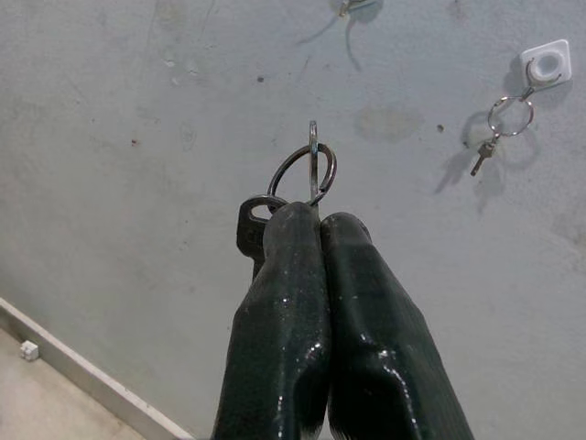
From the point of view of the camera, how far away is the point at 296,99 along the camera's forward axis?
18.50 inches

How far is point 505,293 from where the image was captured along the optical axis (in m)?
0.438

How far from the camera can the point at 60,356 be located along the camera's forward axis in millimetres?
861

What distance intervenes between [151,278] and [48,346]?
0.418 meters

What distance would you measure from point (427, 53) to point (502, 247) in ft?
0.768

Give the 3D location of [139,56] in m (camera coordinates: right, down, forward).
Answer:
(-0.224, -0.236, 0.544)

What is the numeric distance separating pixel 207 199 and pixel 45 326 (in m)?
0.611

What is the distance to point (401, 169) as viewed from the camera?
17.49 inches

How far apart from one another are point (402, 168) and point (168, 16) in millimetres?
378

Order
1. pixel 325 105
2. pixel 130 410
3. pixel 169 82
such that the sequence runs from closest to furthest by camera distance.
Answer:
pixel 325 105 → pixel 169 82 → pixel 130 410

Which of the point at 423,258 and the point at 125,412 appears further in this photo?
the point at 125,412

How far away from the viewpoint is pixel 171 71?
530mm

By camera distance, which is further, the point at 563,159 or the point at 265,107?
the point at 265,107

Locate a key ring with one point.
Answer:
[308,172]

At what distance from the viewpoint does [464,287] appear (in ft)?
1.490

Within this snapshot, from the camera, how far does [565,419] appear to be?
1.490 feet

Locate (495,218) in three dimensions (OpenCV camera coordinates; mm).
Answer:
(232, 2, 420)

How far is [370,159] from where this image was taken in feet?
1.491
